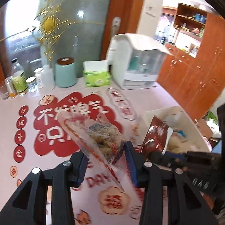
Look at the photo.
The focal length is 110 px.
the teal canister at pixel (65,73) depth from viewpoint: 433 mm
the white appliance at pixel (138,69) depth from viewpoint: 495 mm
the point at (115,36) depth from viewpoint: 424 mm
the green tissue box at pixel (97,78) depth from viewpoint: 502 mm
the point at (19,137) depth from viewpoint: 265 mm
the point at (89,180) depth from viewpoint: 243 mm
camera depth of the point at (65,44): 433 mm
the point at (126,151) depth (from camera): 105 mm
